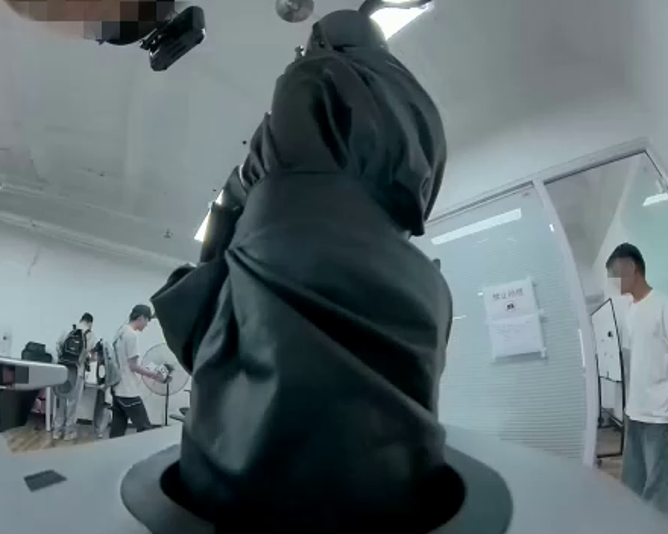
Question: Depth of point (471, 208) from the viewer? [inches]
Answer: About 62.6 inches.

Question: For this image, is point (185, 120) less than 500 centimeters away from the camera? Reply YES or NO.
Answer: YES.

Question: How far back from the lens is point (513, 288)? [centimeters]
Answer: About 122.7 centimeters.

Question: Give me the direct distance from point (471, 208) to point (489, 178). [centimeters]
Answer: About 27.3 centimeters.

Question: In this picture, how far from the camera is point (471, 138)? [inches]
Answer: About 67.2 inches.

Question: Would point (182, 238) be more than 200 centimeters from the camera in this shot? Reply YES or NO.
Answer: YES.

